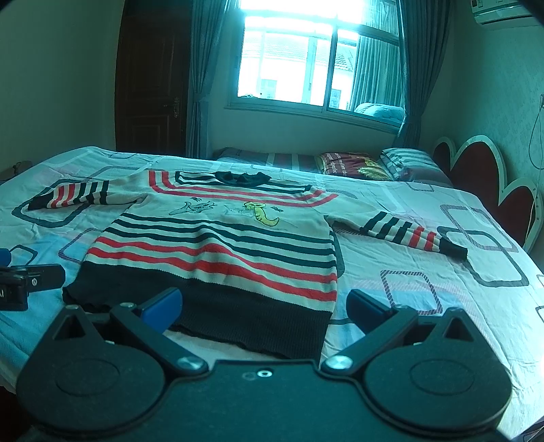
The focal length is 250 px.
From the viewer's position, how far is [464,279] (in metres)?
0.396

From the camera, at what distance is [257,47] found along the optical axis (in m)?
1.834

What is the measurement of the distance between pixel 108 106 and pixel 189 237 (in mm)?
2434

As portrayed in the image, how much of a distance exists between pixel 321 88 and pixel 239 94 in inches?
28.90

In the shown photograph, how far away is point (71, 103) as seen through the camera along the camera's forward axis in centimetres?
147.4

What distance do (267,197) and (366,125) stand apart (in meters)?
1.857

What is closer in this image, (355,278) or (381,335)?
(381,335)

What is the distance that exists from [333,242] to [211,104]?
196.3cm

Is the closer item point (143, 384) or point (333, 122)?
point (143, 384)

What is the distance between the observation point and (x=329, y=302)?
1.097 feet

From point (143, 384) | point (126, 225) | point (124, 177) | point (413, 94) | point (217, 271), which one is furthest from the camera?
point (413, 94)

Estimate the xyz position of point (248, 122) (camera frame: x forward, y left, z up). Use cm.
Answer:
(205.5, 15.4, 95.7)

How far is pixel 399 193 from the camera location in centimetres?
75.2

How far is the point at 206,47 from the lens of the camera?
161.6 cm

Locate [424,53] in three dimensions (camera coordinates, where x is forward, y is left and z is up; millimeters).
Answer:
(1483, -1386, 1571)

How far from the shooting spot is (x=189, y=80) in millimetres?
1807

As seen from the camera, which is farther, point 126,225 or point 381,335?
point 126,225

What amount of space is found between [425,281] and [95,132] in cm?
264.9

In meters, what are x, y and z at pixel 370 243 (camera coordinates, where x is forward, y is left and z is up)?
(0.484, -0.210, -0.022)

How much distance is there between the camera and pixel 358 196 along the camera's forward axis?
0.706 meters

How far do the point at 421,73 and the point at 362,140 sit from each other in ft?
2.920

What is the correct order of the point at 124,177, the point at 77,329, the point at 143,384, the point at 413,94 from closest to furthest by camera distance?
the point at 143,384 < the point at 77,329 < the point at 124,177 < the point at 413,94

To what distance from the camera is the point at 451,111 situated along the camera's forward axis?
1.654 metres
